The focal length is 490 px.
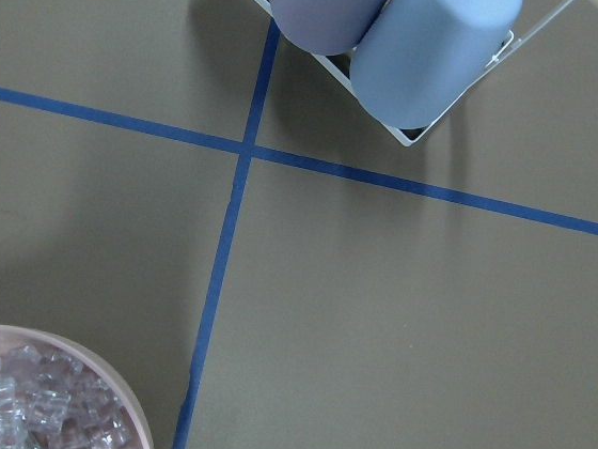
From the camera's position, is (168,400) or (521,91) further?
(521,91)

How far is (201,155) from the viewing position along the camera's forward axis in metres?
0.396

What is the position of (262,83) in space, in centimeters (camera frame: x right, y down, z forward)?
(-3.0, -11.6, 40.5)

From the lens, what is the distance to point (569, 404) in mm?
409

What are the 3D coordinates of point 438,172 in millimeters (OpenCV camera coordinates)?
(116, -43, 413)

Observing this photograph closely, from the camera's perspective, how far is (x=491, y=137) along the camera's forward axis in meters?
0.419

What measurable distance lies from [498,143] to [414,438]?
9.91 inches

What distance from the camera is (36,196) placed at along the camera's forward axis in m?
0.383

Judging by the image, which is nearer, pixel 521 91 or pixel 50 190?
pixel 50 190

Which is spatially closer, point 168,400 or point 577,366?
point 168,400

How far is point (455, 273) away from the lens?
0.408 metres

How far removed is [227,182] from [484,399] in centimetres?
27.2

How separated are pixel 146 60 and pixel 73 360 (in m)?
0.237

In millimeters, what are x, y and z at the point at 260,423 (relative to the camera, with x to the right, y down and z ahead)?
(-30, 155, 387)

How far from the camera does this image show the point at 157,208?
39.1cm

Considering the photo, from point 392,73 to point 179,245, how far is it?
206mm

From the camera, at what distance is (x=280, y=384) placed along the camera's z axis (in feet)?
1.281

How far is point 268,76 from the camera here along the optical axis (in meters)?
0.405

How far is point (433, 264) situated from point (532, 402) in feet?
0.453

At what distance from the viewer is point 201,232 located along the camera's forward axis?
39.3 centimetres

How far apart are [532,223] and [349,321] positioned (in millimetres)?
175
